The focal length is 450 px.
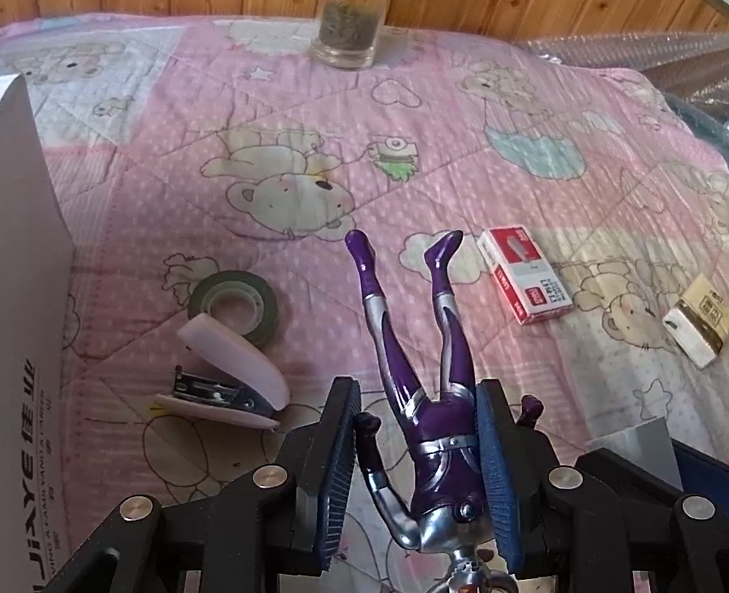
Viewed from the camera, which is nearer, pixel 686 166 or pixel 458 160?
pixel 458 160

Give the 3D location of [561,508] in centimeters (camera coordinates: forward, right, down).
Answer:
(7.1, 3.5, 4.0)

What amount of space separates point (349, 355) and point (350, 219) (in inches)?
3.83

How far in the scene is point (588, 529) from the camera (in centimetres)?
6.3

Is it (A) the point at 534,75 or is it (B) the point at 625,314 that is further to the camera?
(A) the point at 534,75

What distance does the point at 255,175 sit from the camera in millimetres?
296

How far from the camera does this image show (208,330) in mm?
193

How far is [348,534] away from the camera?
7.16 inches

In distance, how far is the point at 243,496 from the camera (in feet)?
0.255

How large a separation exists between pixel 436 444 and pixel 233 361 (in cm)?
10.8

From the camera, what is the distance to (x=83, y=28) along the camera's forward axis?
381 mm

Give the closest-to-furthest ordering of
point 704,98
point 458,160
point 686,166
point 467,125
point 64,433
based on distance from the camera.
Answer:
point 64,433, point 458,160, point 467,125, point 686,166, point 704,98

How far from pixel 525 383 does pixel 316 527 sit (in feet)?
0.642

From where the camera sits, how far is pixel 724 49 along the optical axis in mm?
516

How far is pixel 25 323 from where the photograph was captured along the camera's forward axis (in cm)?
15.2

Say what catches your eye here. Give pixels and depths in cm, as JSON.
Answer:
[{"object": "pink stapler", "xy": [237, 370], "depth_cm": 19.0}, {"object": "green tape roll", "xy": [237, 307], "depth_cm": 23.5}, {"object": "bed", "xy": [567, 142], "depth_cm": 41.4}, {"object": "red staple box", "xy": [526, 277], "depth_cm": 27.0}, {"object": "tissue pack", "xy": [703, 318], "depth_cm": 26.9}]

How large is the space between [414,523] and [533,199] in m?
0.299

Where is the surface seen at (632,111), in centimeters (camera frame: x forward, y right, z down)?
(50.9, 36.8, -25.6)
